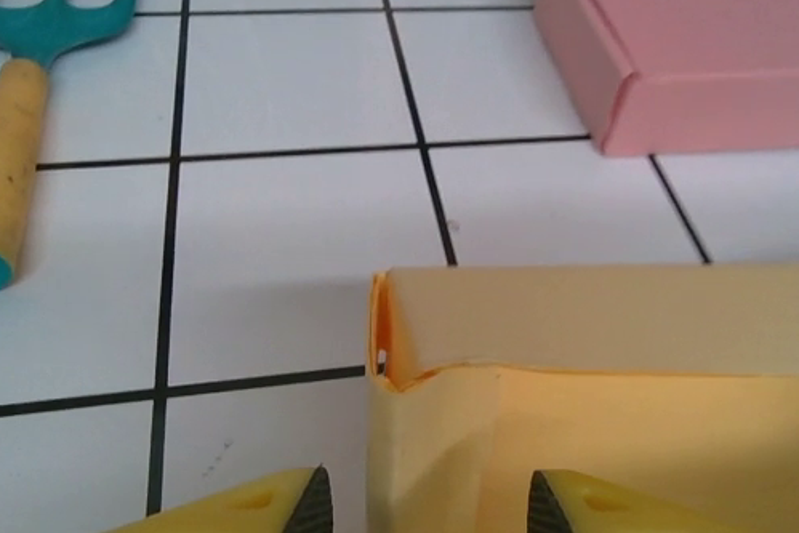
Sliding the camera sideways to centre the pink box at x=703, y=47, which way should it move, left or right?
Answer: right
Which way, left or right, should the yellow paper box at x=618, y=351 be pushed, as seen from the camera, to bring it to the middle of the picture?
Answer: left
